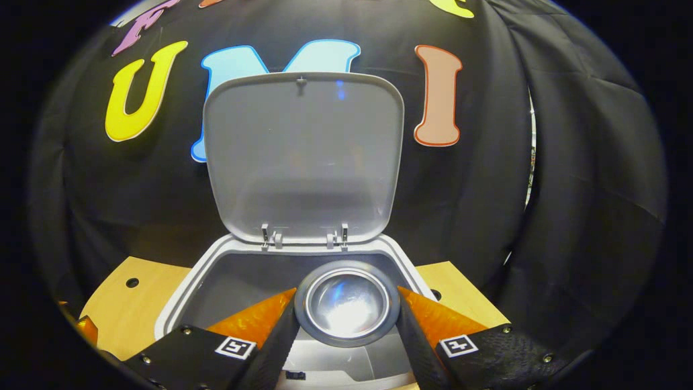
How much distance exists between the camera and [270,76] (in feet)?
0.498

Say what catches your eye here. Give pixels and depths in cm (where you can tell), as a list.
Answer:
- garbage bin (317, 361)
- wooden table (115, 301)
- pop can (347, 302): 11.6 cm
- lid (303, 153): 19.0 cm

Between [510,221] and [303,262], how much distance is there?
665mm

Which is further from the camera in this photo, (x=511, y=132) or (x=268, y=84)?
(x=511, y=132)

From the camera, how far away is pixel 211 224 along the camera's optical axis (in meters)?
0.435

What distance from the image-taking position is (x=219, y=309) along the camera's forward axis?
16.6 cm

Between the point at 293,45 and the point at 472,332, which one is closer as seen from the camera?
the point at 472,332

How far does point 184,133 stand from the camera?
1.174ft

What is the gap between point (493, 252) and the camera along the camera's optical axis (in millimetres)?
582

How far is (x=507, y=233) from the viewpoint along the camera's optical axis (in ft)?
1.827

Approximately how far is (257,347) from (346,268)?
78mm

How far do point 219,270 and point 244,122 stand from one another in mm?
176

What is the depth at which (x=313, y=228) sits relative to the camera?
23.0cm

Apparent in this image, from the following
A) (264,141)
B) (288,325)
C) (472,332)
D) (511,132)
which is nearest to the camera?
(472,332)

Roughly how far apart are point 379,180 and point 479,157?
0.466m

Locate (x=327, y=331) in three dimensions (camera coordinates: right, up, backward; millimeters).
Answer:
(-11, -90, -100)

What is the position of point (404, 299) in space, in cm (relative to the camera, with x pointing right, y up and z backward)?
(3.8, -7.7, -11.9)

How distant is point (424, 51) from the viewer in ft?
1.256
